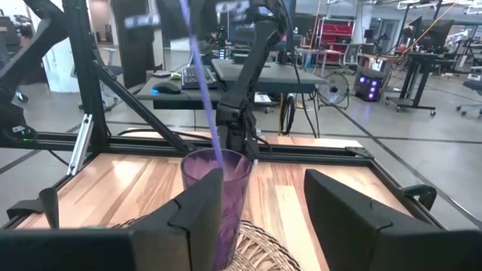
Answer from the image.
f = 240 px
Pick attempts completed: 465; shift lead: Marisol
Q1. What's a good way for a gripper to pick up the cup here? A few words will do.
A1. Gently grip its sides, keeping it upright

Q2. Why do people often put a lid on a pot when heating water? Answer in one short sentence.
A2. A lid traps heat, so the water boils faster.

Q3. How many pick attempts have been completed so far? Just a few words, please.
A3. 465 pick attempts

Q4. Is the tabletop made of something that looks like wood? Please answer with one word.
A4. Yes

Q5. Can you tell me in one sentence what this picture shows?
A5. A black gripper faces a see-through purple cup and a woven item on a wooden tabletop, with a workshop-like room full of equipment behind.

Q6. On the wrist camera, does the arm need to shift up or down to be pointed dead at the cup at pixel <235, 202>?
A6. down

